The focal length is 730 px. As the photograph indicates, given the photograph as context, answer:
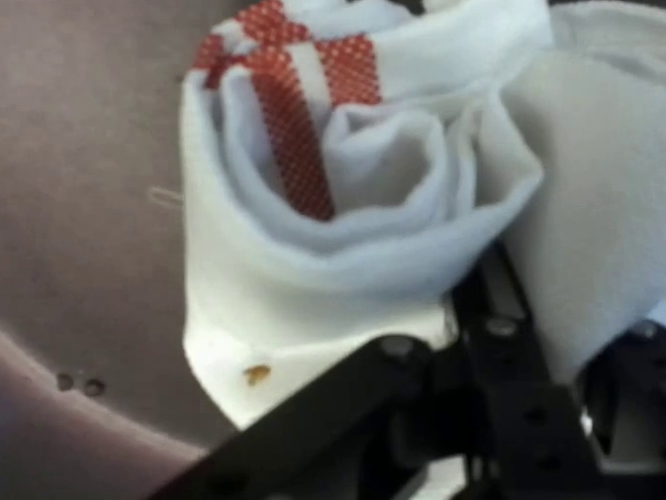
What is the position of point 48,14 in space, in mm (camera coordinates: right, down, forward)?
(-62, -52, 163)

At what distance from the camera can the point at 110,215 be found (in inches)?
7.27

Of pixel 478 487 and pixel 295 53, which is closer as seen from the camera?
pixel 478 487

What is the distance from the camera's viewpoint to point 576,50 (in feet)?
0.492

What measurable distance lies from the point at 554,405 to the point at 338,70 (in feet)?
0.262

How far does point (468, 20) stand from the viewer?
0.143 metres

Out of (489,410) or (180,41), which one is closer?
(489,410)

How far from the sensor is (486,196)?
0.148 meters

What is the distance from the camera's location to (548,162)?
0.140m

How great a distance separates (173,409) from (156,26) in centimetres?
10.5

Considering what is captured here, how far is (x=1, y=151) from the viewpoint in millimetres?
177

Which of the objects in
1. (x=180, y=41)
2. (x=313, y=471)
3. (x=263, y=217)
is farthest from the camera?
(x=180, y=41)

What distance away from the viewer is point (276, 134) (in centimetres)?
14.8

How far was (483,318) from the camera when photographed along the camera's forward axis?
0.433 feet

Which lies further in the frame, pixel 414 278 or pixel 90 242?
pixel 90 242

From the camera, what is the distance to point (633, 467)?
0.340ft

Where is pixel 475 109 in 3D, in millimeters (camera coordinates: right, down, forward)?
(30, -29, 149)

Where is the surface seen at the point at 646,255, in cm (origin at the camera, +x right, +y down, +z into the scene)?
(5.7, 0.1, 12.8)

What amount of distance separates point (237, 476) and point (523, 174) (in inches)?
3.20

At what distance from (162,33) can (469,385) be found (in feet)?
0.342

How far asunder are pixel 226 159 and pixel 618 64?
82 millimetres

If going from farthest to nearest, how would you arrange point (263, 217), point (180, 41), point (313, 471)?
point (180, 41), point (263, 217), point (313, 471)

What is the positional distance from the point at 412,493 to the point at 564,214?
5.9 centimetres
